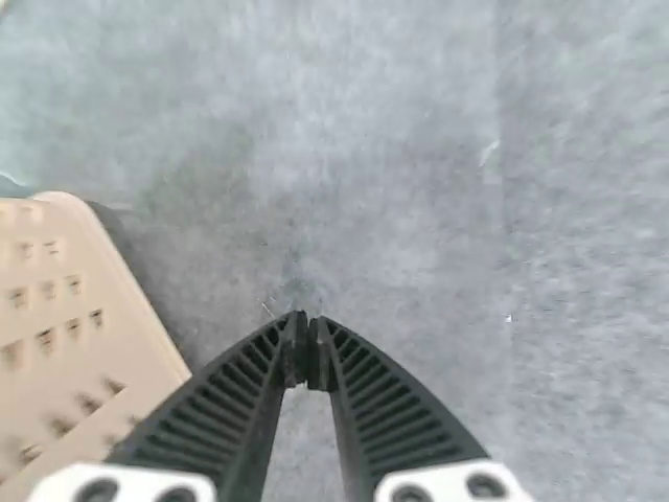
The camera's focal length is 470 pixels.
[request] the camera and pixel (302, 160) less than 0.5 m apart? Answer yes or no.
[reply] Yes.
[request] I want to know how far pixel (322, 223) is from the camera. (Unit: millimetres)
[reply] Roughly 240 mm from the viewpoint.
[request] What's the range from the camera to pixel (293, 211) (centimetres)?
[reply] 24 cm, roughly.
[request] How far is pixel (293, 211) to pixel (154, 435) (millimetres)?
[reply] Straight line: 163 mm.
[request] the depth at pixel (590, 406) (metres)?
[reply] Maybe 0.26 m.
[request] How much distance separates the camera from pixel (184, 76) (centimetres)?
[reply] Its depth is about 23 cm.
